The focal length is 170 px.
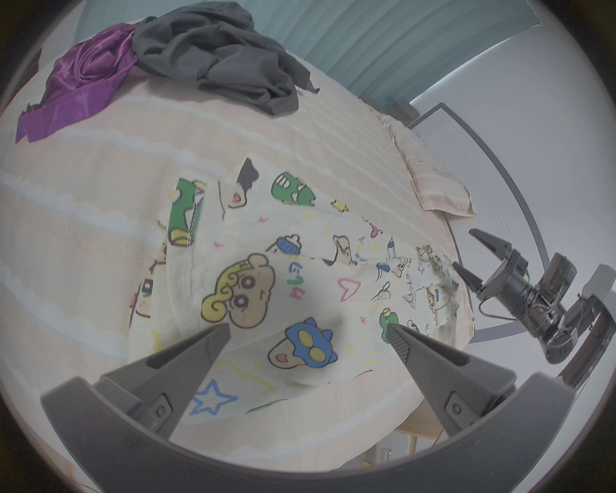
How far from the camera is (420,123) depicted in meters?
0.911

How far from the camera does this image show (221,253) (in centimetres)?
10.5

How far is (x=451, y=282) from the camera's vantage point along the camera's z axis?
318 mm

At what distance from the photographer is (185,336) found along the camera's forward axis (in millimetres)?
82

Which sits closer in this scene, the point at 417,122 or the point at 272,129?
the point at 272,129

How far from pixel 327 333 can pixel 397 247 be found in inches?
7.65

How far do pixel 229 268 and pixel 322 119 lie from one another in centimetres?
37.0

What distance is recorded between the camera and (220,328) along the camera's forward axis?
81 millimetres

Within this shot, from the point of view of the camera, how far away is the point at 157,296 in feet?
0.264

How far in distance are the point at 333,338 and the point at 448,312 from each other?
32.0cm

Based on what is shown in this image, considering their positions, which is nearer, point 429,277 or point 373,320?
point 373,320

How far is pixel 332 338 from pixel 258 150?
0.209 metres

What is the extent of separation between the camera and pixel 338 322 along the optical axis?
0.140 m

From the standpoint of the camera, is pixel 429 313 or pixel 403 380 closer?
pixel 403 380

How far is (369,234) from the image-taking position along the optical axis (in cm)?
19.9

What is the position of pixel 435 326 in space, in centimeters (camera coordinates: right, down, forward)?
(25.9, 16.1, 26.3)

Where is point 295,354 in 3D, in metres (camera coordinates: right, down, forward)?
(-0.009, 0.078, 0.107)

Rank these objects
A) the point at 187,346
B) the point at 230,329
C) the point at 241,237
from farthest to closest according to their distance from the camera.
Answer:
1. the point at 241,237
2. the point at 230,329
3. the point at 187,346

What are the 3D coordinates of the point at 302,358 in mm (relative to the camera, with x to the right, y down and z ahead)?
(-4, 82, 108)

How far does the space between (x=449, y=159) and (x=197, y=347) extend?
1.276m

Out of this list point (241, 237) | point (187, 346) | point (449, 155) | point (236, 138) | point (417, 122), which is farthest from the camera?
point (417, 122)

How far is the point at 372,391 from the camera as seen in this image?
14.4 cm

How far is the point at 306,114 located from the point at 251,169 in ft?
0.781
